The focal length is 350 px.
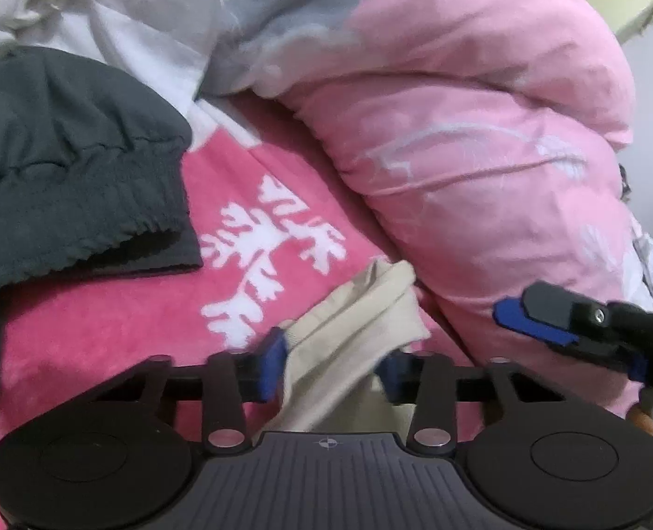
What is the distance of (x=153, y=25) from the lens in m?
0.16

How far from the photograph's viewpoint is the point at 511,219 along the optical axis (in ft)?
0.65

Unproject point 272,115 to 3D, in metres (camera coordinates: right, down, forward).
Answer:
(-0.044, -0.120, 0.262)

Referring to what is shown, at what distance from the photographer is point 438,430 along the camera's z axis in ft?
0.21

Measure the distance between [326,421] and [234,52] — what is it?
21.4 centimetres

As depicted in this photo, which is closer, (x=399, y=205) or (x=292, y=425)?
(x=292, y=425)

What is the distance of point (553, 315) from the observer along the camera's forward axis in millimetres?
156

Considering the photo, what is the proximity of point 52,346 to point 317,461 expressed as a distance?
10.4 cm

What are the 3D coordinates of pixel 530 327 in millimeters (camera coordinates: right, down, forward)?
(108, 34, 162)

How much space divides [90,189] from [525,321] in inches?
8.23

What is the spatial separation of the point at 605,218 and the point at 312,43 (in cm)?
24.0

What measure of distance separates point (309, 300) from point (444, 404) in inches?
4.79

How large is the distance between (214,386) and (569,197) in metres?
0.23

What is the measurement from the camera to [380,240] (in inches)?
10.07

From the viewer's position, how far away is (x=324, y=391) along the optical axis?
0.416 ft

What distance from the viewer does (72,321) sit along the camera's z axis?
0.10m

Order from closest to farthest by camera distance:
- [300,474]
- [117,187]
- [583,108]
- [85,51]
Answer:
1. [300,474]
2. [117,187]
3. [85,51]
4. [583,108]

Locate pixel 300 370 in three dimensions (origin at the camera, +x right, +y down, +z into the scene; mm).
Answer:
(-10, 42, 134)

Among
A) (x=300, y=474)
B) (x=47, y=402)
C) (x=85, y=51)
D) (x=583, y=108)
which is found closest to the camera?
(x=300, y=474)

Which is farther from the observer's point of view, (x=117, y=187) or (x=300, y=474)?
(x=117, y=187)

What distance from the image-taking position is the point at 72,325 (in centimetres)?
10.5

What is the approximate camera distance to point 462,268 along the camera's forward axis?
8.78 inches
